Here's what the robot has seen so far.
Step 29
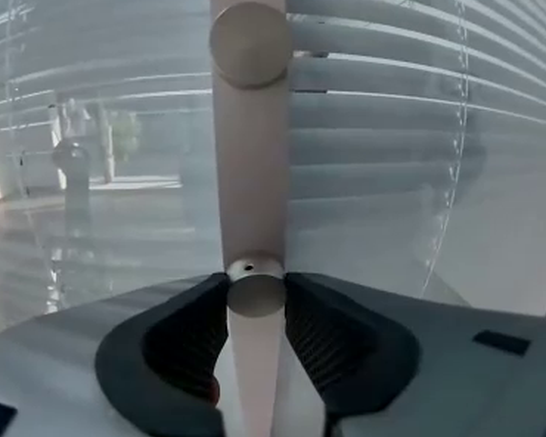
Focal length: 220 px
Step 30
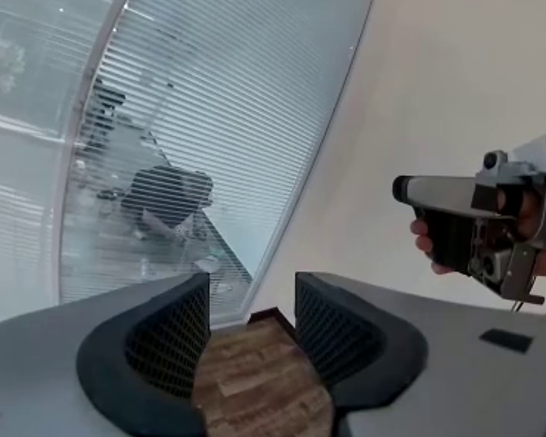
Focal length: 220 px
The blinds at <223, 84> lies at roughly 74.9 cm from the camera.
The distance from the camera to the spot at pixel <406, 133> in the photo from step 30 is 116.3 cm.
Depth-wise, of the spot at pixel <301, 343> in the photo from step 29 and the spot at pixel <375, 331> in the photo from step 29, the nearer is the spot at pixel <375, 331> in the photo from step 29.
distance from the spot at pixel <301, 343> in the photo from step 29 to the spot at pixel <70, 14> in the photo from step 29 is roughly 21.6 cm
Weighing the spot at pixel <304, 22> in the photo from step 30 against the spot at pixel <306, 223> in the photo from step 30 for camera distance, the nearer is the spot at pixel <304, 22> in the photo from step 30.
